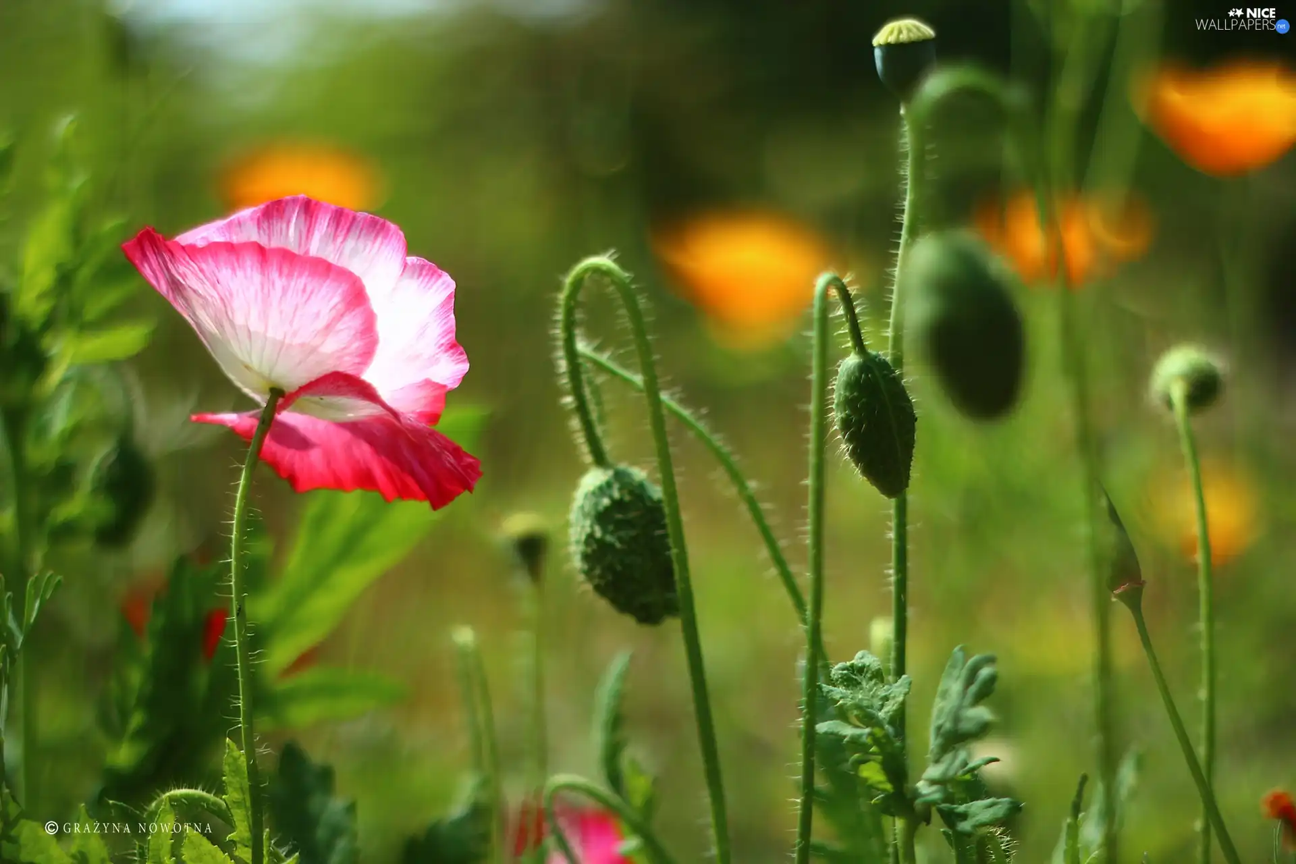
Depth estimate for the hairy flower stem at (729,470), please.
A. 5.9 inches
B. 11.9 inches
B
